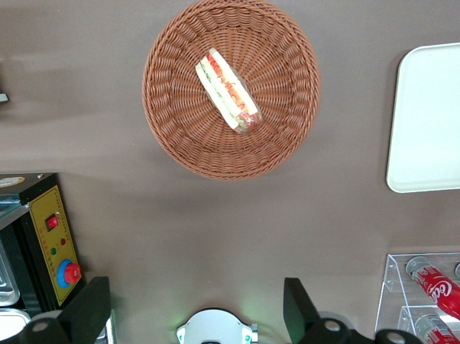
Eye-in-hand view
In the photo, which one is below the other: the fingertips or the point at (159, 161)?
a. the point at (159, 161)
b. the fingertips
b

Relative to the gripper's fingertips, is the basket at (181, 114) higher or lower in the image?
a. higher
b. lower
a

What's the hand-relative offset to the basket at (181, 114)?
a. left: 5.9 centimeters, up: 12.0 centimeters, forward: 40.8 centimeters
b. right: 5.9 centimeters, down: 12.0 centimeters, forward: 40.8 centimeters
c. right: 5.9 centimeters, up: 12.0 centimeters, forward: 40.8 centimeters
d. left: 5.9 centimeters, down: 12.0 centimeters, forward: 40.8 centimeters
a

